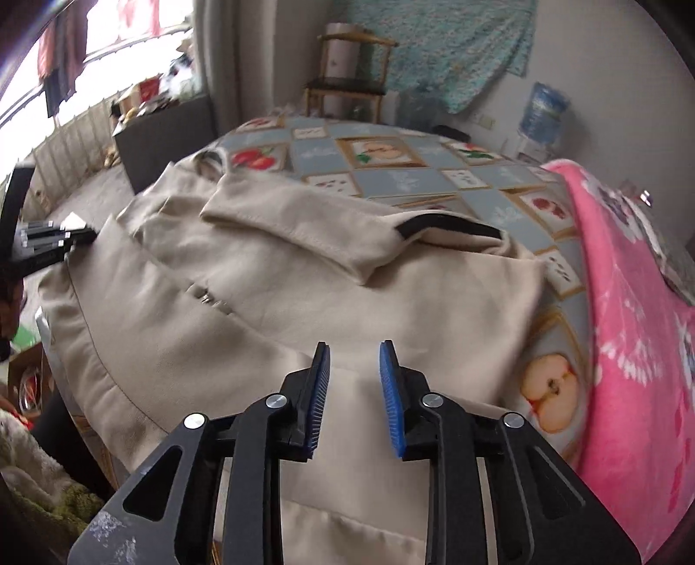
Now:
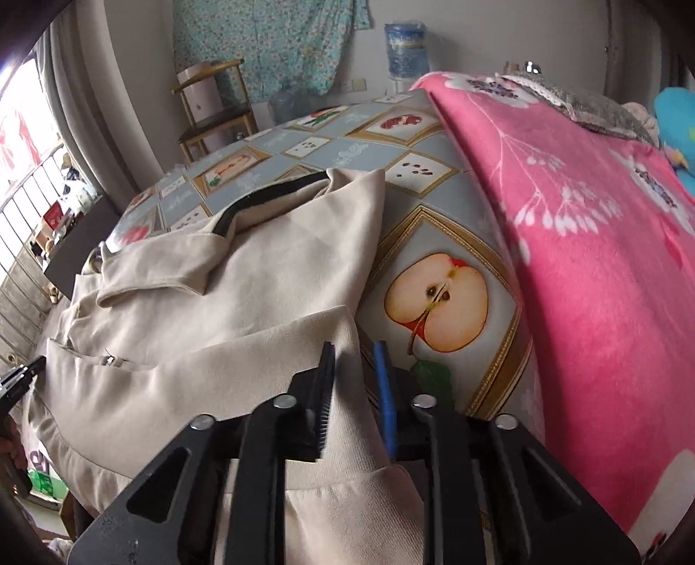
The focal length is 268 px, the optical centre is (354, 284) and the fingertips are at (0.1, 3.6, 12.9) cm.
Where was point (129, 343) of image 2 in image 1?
[241, 288]
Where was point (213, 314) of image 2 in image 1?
[377, 316]
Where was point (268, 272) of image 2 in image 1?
[443, 304]
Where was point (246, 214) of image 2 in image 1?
[434, 232]
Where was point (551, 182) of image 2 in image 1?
[633, 330]
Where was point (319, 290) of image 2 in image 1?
[486, 346]
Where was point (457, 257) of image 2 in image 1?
[571, 365]
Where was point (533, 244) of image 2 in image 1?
[606, 374]
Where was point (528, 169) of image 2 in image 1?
[623, 310]
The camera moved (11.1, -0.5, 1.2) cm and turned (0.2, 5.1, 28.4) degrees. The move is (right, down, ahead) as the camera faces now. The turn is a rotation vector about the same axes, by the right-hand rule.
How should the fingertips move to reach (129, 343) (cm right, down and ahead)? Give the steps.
In image 1: (241, 288)
Lens distortion: too large to triangulate
Depth ≈ 17.5 cm
Right of the camera ≈ -20.7 cm
Down from the camera ≈ 5.4 cm
From the fingertips = (right, down, depth) − fingertips = (-20.7, 5.4, 17.5) − (0.1, 3.6, 12.9) = (-20.8, 1.8, 4.6) cm
Would closing now pinch that exact spot? no
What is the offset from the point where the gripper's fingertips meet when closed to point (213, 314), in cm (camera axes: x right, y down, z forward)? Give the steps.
In image 1: (377, 316)
Lens distortion: too large to triangulate
Depth ≈ 17.1 cm
Right of the camera ≈ -10.1 cm
Down from the camera ≈ 2.1 cm
From the fingertips = (right, down, depth) − fingertips = (-10.1, 2.1, 17.1) − (0.1, 3.6, 12.9) = (-10.2, -1.5, 4.2) cm
Would closing now pinch that exact spot? no
